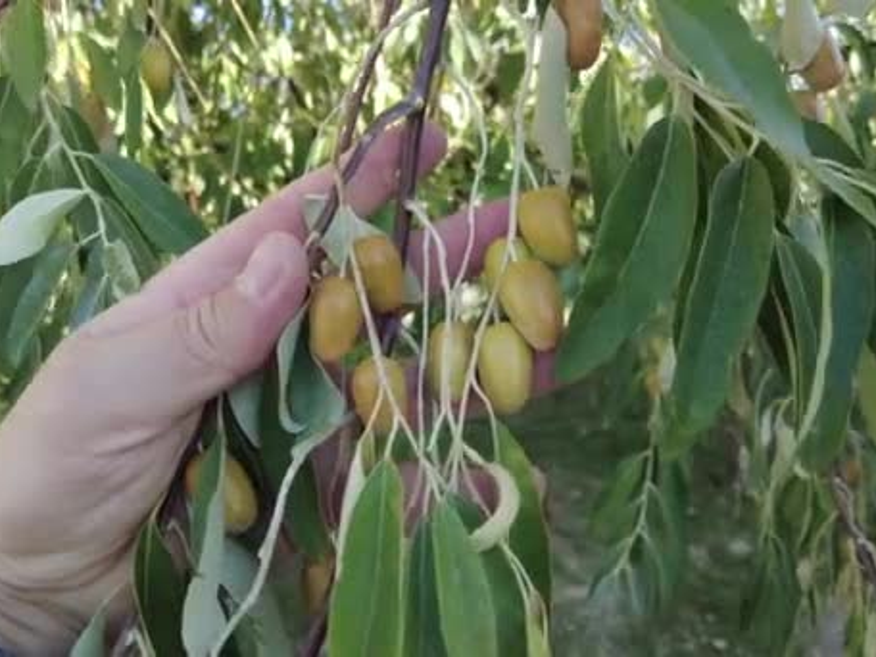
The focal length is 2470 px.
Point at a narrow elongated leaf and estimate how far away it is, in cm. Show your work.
Location: (721, 300)
Opposite edges: (682, 450), (755, 162)
Size in the image = sqrt((755 - 682)^2 + (450 - 162)^2) = 297 px
True size ≈ 7.5 cm
Depth = focal length * true size / size in the image = 2470 * 7.5 / 297 = 62.4 cm
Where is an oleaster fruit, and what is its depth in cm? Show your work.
Location: (533, 302)
Opposite edges: (519, 262), (548, 350)
Size in the image = sqrt((548 - 519)^2 + (350 - 262)^2) = 93 px
True size ≈ 2.3 cm
Depth = focal length * true size / size in the image = 2470 * 2.3 / 93 = 61.1 cm
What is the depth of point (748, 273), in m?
0.62
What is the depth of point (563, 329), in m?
0.63
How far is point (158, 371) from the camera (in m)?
0.70
